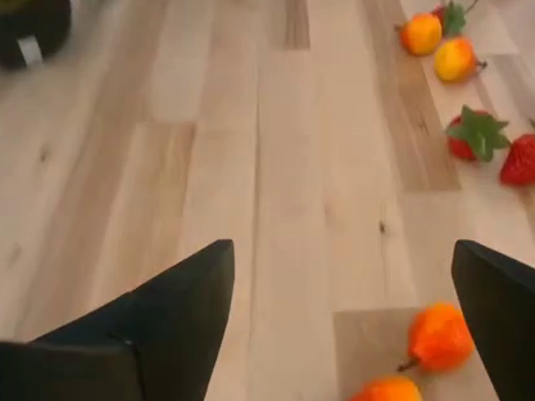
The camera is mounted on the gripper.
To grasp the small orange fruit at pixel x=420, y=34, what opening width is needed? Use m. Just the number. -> 0.034
